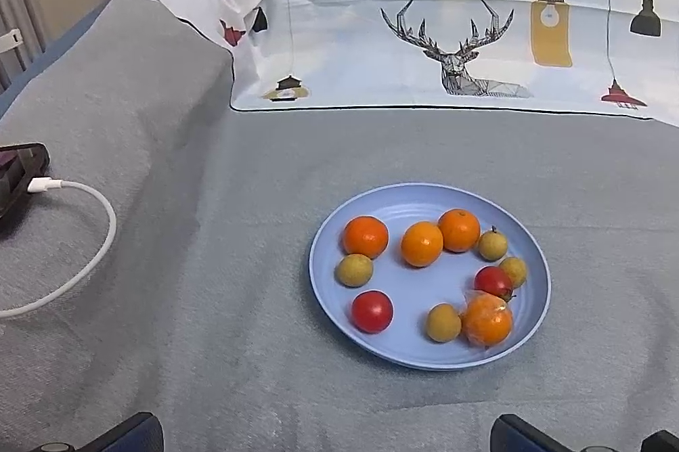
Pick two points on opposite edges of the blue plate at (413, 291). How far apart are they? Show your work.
Actual span ≈ 19.8 cm
Edges: (309, 266), (549, 286)
Span in pixels = √((549 - 309)² + (286 - 266)²) = 241 px
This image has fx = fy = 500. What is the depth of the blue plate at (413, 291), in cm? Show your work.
Depth = focal length · actual span / span in pixels = 500 · 19.8 / 241 = 41.1 cm
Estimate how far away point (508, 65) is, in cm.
64.1
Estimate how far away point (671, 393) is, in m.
0.329
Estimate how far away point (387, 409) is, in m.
0.344
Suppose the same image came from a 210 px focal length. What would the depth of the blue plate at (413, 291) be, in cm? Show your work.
Depth = focal length · actual span / span in pixels = 210 · 19.8 / 241 = 17.3 cm
